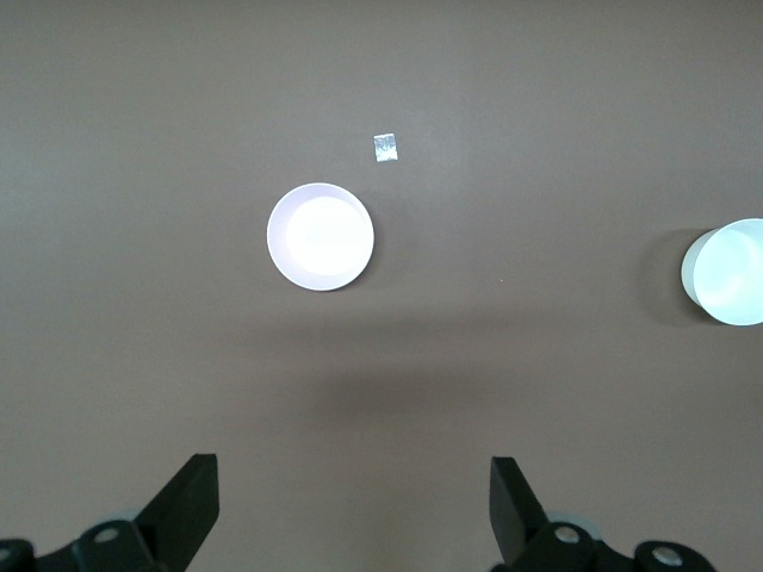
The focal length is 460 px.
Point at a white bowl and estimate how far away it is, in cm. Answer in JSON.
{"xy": [318, 225], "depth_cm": 55.2}
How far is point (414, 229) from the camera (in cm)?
55.1
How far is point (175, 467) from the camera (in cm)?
60.6
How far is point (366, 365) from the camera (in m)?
0.577
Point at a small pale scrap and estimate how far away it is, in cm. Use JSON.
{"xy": [385, 143], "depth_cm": 53.7}
